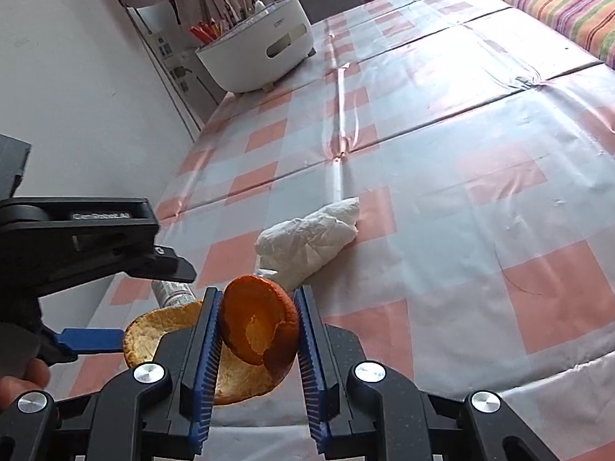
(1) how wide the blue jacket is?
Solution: I can't find the blue jacket in this picture.
